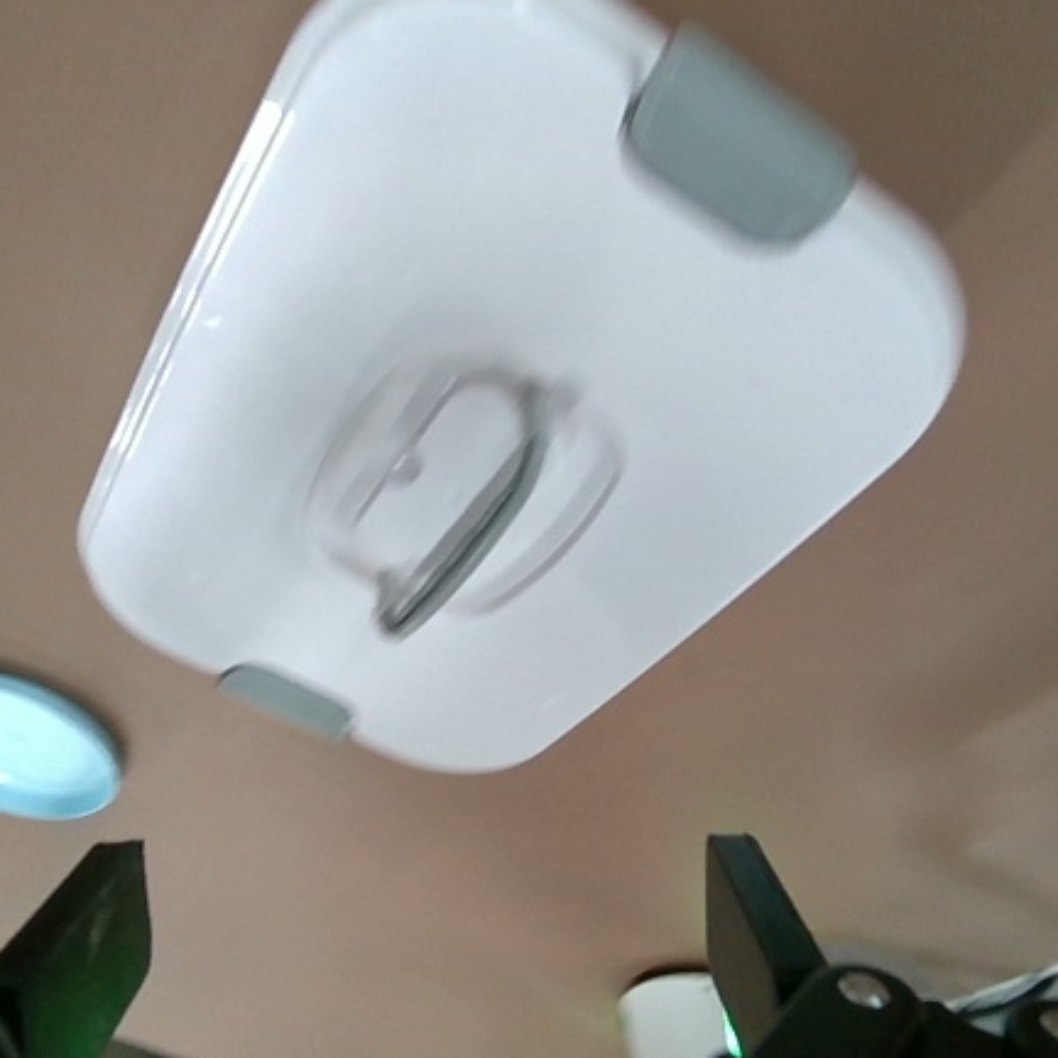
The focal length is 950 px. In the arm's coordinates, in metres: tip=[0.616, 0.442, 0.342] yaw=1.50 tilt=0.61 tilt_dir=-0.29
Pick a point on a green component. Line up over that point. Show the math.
Green component: pixel (711, 126)
Spot straight below the gripper: (533, 327)
Gap right in the image: about 0.046 m
Gap up in the image: about 0.065 m
Image right, in the arm's axes = (cos(yaw), sin(yaw)) = (cos(1.50), sin(1.50)) = (0.071, 0.997)
Image up, in the arm's axes = (-sin(yaw), cos(yaw)) = (-0.997, 0.071)
Move = gap right * image right + gap up * image up = 0.046 * (0.071, 0.997) + 0.065 * (-0.997, 0.071) = (-0.062, 0.050) m
Target = tip + move = (0.616, 0.442) + (-0.062, 0.050) = (0.554, 0.492) m
Length of the move = sqrt((-0.062)^2 + 0.050^2) = 0.080 m
Lined up before the move (within 0.02 m)? 0.080 >= 0.02, so no
